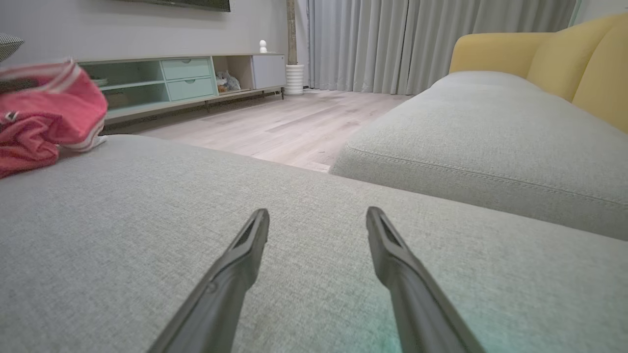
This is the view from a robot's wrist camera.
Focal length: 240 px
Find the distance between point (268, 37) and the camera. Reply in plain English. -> Its depth is about 286.5 cm.
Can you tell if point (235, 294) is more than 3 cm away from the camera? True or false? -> true
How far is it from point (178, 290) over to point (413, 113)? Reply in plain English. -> approx 55.7 cm
